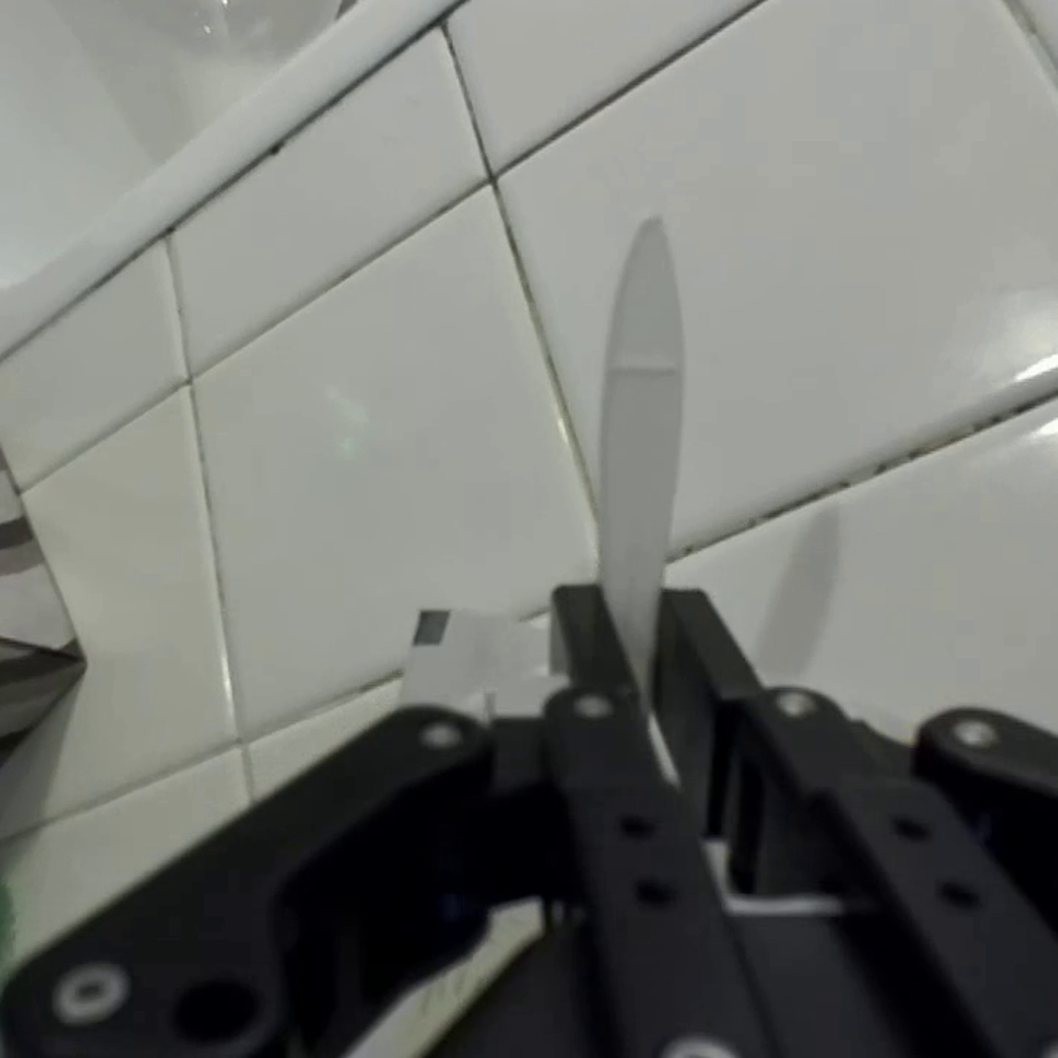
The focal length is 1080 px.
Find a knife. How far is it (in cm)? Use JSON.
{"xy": [641, 425], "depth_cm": 16.5}
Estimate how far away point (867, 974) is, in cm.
8.8
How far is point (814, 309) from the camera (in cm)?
22.1
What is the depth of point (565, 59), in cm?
27.2
